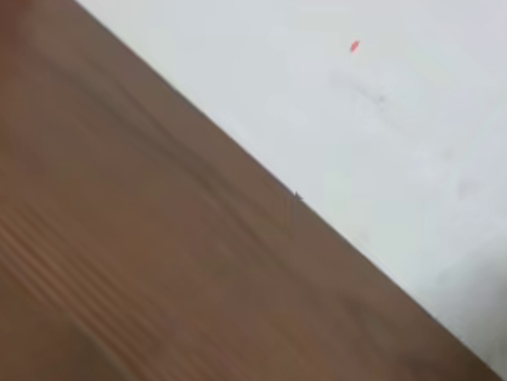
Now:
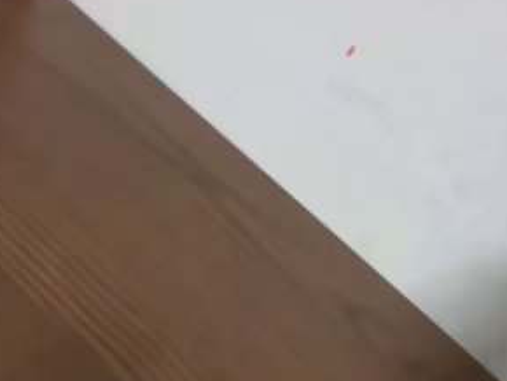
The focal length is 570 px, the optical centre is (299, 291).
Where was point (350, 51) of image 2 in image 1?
[353, 46]
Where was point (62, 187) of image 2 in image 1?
[64, 184]
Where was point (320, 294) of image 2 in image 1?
[323, 291]
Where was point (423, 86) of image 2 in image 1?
[427, 83]
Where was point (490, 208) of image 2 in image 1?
[493, 206]
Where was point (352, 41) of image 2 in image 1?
[354, 35]
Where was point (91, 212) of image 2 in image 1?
[94, 209]
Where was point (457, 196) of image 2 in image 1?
[460, 193]
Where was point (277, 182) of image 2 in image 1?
[279, 179]
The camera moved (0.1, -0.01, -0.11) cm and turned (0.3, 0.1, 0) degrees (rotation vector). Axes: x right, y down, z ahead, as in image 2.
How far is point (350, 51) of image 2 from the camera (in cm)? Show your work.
In image 1: (353, 46)
Lens distortion: small
Without the rotation = (353, 46) rotated by (-0.3, -0.1, 0) degrees = (352, 50)
Parallax in x = 352 - 350 = 2 px, too small to triangulate
Depth ≈ 57.8 cm
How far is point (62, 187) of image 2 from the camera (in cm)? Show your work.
In image 1: (64, 184)
Lens distortion: small
Without the rotation = (64, 184) rotated by (-0.3, -0.1, 0) degrees = (63, 187)
Parallax in x = 63 - 62 = 1 px, too small to triangulate
Depth ≈ 45.7 cm
